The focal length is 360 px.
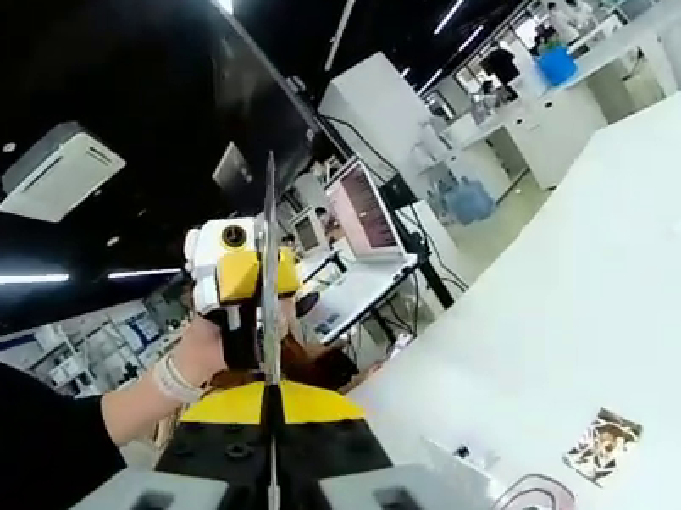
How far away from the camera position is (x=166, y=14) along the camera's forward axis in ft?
5.736

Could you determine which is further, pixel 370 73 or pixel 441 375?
pixel 370 73

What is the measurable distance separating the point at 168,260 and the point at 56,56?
147.65 inches

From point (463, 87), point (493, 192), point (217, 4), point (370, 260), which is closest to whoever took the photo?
point (217, 4)

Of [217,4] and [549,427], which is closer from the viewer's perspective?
[549,427]

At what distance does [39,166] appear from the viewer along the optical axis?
181.6 cm

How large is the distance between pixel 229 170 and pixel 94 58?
4.172ft

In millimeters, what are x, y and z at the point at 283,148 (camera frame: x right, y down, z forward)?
(-114, -220, 705)

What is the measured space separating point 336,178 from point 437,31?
552.5 cm

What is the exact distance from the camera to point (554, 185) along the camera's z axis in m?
2.664

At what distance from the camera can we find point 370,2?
3.373 metres

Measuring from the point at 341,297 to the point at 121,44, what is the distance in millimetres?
2210

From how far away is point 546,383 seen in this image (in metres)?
0.356

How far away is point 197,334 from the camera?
307 mm

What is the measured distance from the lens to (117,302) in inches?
185.39

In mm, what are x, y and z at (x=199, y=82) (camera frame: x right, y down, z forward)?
(-1204, -1523, 2694)

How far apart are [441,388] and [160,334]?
5161 millimetres

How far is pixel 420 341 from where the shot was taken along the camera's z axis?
26.95 inches

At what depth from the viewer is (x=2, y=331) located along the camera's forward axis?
126.59 inches

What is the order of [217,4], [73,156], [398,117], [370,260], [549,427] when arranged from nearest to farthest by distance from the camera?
1. [549,427]
2. [217,4]
3. [370,260]
4. [73,156]
5. [398,117]

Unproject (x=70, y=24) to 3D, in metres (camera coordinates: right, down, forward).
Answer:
(-1.474, -1.305, 1.262)

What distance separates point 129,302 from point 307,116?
217.20 inches

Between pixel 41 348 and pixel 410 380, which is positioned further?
pixel 41 348
